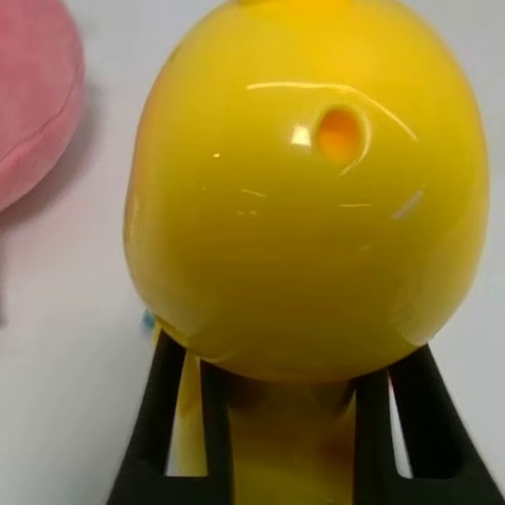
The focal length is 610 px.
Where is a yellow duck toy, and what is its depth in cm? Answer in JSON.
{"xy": [307, 203], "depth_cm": 7.2}
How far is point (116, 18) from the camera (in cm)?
29.2
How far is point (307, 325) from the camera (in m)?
0.080
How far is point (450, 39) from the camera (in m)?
0.257
